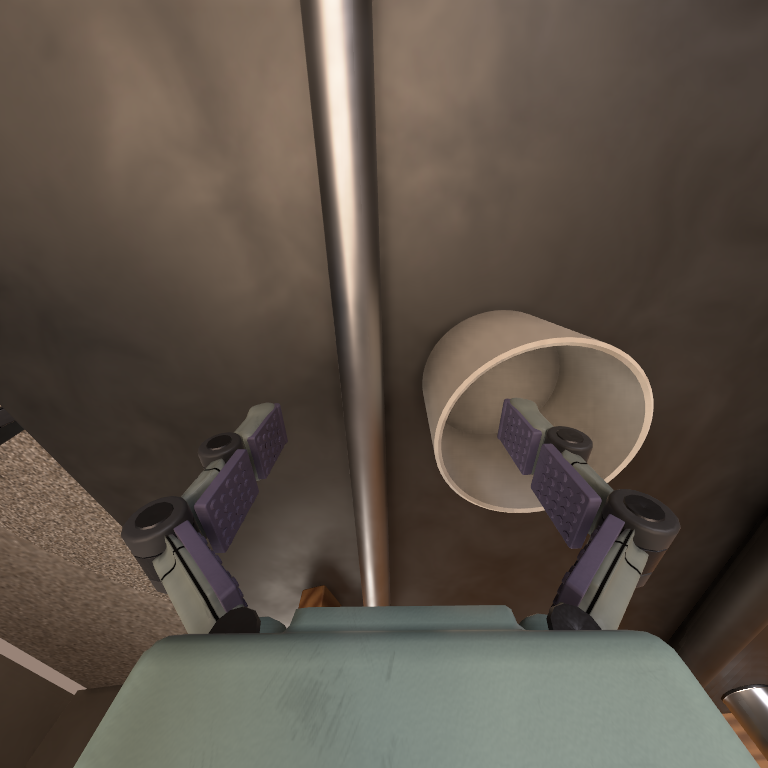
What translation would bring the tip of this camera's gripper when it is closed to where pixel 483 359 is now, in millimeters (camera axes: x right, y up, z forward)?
(35, 27, -30)

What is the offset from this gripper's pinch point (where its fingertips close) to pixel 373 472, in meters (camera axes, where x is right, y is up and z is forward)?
(-0.011, -0.040, 0.042)

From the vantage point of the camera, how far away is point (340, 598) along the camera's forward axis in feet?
0.94

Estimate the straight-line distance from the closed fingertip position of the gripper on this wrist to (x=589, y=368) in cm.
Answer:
10.2

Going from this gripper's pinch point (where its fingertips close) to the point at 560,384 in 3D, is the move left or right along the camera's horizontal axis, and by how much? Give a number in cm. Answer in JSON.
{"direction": "right", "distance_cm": 10.3}

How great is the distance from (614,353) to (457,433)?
0.10 metres

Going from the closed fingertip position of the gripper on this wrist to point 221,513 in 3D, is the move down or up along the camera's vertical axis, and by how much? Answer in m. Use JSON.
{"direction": "down", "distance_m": 0.023}

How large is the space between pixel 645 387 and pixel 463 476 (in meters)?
0.09

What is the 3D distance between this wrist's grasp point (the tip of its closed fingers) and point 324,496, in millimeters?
124

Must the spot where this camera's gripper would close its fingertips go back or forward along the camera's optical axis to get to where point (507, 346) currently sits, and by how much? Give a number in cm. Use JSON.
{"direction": "back", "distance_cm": 3.3}

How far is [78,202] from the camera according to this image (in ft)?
0.46

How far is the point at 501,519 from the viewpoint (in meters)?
0.23

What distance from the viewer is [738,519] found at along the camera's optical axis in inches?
9.20

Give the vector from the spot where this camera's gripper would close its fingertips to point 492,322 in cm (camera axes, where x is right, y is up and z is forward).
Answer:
(4.9, 4.7, -0.3)

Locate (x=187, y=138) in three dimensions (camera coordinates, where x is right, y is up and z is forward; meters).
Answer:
(-0.090, 0.112, 0.128)

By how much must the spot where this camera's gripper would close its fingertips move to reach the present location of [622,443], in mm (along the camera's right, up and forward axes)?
(104, -9, -12)

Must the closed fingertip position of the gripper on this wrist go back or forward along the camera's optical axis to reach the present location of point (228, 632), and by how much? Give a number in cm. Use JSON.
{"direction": "back", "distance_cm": 9.5}

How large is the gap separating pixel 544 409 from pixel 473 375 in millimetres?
101

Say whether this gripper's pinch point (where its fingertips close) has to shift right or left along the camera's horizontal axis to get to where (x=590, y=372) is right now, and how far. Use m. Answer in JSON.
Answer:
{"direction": "right", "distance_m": 0.100}

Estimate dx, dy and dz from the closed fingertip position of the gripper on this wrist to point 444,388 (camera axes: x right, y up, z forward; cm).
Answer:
(2.2, 1.6, -1.7)
